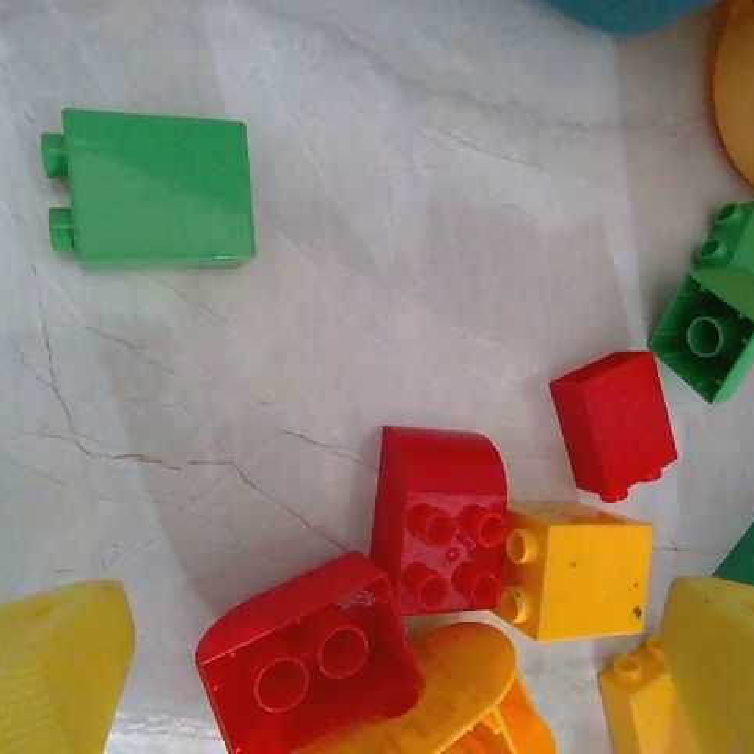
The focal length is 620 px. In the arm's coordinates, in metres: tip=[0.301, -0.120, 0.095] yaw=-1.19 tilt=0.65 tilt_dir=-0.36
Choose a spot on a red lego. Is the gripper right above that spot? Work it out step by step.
Red lego: pixel (308, 660)
Where the gripper would land: (262, 516)
Error right in the picture ≈ 0.006 m
Error up in the picture ≈ -0.031 m
Picture right, in the arm's axes = (cos(yaw), sin(yaw)) = (cos(-1.19), sin(-1.19)) = (0.372, -0.928)
Picture up, in the arm's axes = (-sin(yaw), cos(yaw)) = (0.928, 0.372)
Move = error right · picture right + error up · picture up = 0.006 · (0.372, -0.928) + (-0.031) · (0.928, 0.372) = (-0.027, -0.017) m
Target = tip + move = (0.301, -0.120) + (-0.027, -0.017) = (0.274, -0.137) m
Distance to move = √((-0.027)² + (-0.017)²) = 0.032 m
Lined up (within 0.02 m)? 0.032 ≥ 0.02, so no
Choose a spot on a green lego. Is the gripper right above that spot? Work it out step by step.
Green lego: pixel (157, 181)
Where the gripper would land: (262, 516)
Error right in the picture ≈ -0.027 m
Error up in the picture ≈ 0.079 m
Picture right, in the arm's axes = (cos(yaw), sin(yaw)) = (cos(-1.19), sin(-1.19)) = (0.372, -0.928)
Picture up, in the arm's axes = (-sin(yaw), cos(yaw)) = (0.928, 0.372)
Move = error right · picture right + error up · picture up = -0.027 · (0.372, -0.928) + 0.079 · (0.928, 0.372) = (0.063, 0.054) m
Target = tip + move = (0.301, -0.120) + (0.063, 0.054) = (0.364, -0.066) m
Distance to move = √(0.063² + 0.054²) = 0.083 m
Lined up (within 0.02 m)? 0.083 ≥ 0.02, so no
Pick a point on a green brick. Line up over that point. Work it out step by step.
Green brick: pixel (723, 318)
Where the gripper would land: (262, 516)
Error right in the picture ≈ 0.139 m
Error up in the picture ≈ 0.053 m
Picture right, in the arm's axes = (cos(yaw), sin(yaw)) = (cos(-1.19), sin(-1.19)) = (0.372, -0.928)
Picture up, in the arm's axes = (-sin(yaw), cos(yaw)) = (0.928, 0.372)
Move = error right · picture right + error up · picture up = 0.139 · (0.372, -0.928) + 0.053 · (0.928, 0.372) = (0.101, -0.109) m
Target = tip + move = (0.301, -0.120) + (0.101, -0.109) = (0.402, -0.229) m
Distance to move = √(0.101² + (-0.109)²) = 0.149 m
Lined up before moving (within 0.02 m)? 0.149 ≥ 0.02, so no
